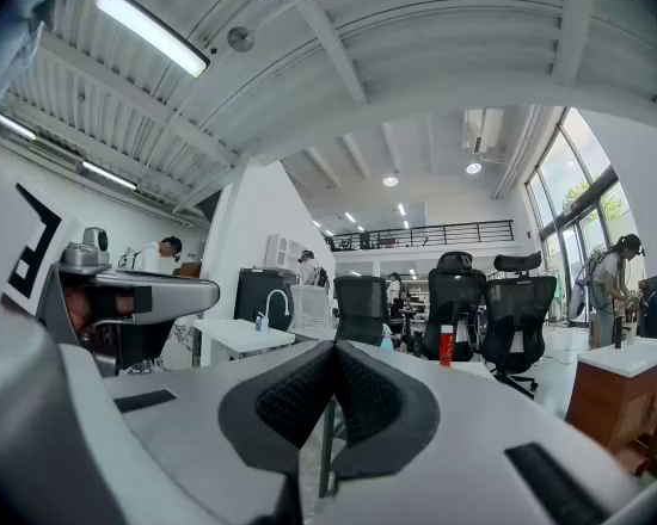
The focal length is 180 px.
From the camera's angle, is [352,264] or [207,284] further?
[352,264]

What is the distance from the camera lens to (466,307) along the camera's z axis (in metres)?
1.09

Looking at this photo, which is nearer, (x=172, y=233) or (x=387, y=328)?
(x=387, y=328)

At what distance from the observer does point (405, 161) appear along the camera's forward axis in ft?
17.40

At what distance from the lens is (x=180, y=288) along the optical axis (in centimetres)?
11.5

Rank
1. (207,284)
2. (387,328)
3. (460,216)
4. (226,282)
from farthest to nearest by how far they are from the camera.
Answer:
(460,216) → (226,282) → (387,328) → (207,284)

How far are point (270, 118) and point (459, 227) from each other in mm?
5847

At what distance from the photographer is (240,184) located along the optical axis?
1847 mm

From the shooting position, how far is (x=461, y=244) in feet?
15.59

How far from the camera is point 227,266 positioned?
5.747 feet

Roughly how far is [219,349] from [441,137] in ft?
21.36

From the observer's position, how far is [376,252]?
604.6 centimetres

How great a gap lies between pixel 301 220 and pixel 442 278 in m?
3.67

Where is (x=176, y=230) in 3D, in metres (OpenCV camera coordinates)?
(-3.998, -0.792, 3.915)

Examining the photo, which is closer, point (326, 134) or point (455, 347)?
point (455, 347)

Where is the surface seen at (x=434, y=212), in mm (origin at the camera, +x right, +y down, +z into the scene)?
(3575, -1664, 5444)

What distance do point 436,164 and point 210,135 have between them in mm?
6143

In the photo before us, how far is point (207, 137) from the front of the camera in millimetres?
1802

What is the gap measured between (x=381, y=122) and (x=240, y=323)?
2.16 m

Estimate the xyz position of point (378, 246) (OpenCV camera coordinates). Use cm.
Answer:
(174.6, -56.5, 620.4)

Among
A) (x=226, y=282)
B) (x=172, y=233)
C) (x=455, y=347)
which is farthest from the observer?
(x=172, y=233)

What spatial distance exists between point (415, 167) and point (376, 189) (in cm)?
161.5

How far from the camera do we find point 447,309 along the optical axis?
112.3cm
